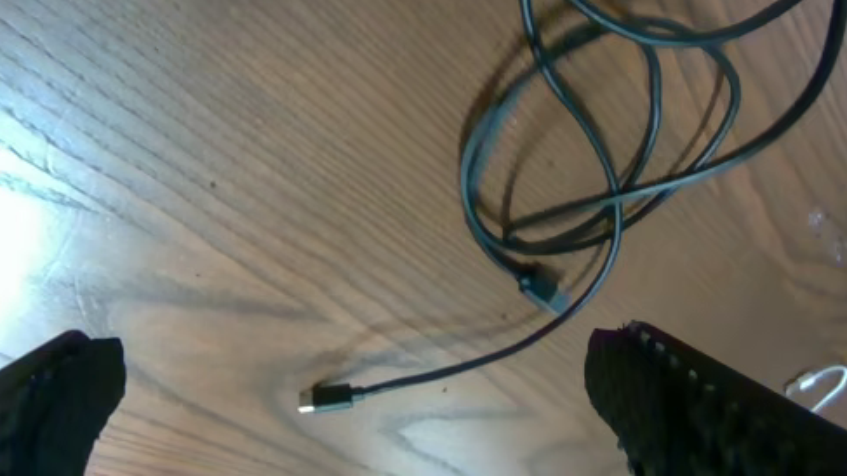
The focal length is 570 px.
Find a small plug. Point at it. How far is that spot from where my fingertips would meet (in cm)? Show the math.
Where the fingertips would meet: at (348, 362), depth ≈ 9.5 cm
Small plug: at (327, 396), depth ≈ 28.8 cm
Forward = object depth - fingertip depth = 28.8 - 9.5 = 19.3 cm
Right of the fingertips ≈ -1.2 cm
Down from the fingertips ≈ 8.6 cm
Straight-line distance = √(forward² + right² + down²) = √(19.3² + (-1.2)² + 8.6²) = 21.2 cm
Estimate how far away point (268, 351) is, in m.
0.266
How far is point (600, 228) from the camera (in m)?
0.306
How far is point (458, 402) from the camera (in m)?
0.334
